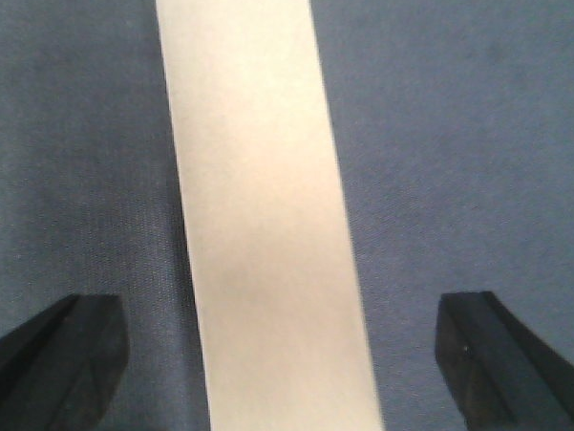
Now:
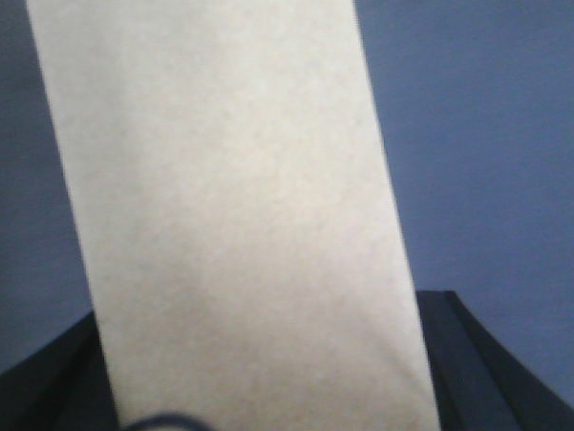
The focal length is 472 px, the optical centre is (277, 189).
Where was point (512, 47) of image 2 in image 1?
out of view
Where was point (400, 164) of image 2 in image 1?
[523, 183]
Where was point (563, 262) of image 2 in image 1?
out of view
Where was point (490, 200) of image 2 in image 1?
out of view
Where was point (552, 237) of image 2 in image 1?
out of view
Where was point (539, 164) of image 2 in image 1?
out of view
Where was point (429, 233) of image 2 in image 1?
[550, 251]
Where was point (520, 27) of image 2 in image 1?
out of view
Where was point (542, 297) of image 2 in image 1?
out of view
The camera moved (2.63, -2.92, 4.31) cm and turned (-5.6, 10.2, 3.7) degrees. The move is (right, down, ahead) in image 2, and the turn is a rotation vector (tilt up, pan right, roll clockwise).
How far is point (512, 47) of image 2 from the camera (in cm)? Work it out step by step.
Same point in image 1: out of view, so can't triangulate
Depth ≈ 31.1 cm
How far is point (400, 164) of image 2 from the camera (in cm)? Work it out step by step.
Same point in image 1: (523, 183)
Lens distortion: small
Corrected for the turn = (523, 183) rotated by (5.6, -10.2, -3.7) degrees = (423, 126)
Shift in y = 126 − 164 = -38 px
Pixels from centre = 126 − 189 = -63 px
Depth = (focal length × move down − pixels from centre × move ahead) / shift = (472 × (-2.92) − (-63) × 4.31) / (-38) = (-1378.24 − (-271.53)) / (-38) = -1106.71 / (-38) = 29.1 cm
